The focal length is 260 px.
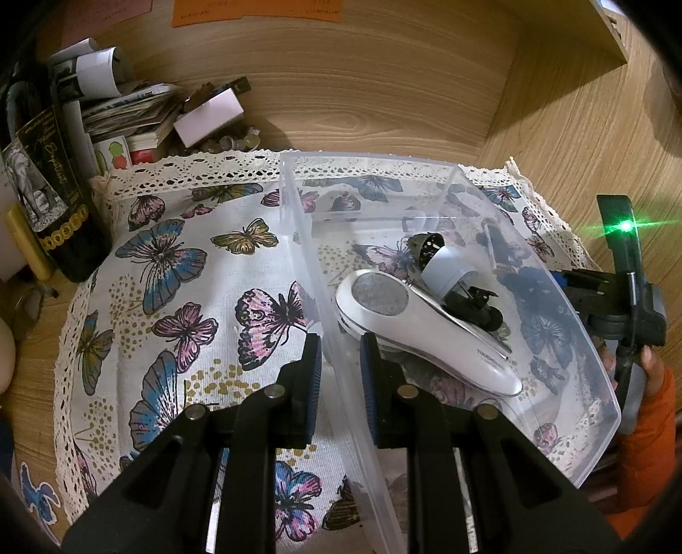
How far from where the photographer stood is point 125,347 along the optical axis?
129mm

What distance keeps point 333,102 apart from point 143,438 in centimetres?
40.2

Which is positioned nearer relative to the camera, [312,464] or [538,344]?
[312,464]

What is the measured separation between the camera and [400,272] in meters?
0.214

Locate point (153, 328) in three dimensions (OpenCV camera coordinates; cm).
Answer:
(-12.9, 3.6, 14.4)

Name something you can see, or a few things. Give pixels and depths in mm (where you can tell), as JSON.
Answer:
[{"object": "butterfly cloth", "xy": [179, 272], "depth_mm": 175}, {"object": "green light", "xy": [625, 226]}, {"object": "dark wine bottle", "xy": [51, 191]}, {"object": "clear plastic bin", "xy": [597, 383]}]

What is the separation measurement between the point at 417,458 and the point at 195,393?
0.419 ft

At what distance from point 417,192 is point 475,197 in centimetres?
5.5

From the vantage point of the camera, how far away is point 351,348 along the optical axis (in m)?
0.166

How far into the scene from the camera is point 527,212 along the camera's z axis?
33.9 cm

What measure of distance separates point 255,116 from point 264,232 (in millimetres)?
187

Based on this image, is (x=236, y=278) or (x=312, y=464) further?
(x=236, y=278)

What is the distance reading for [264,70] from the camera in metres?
0.239

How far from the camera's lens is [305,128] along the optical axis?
320mm

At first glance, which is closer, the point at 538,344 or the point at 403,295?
the point at 403,295

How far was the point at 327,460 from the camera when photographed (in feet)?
0.383

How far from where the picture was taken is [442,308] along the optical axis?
0.557 ft

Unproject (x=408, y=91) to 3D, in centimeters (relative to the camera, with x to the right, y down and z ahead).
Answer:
(9.9, -27.3, 31.0)
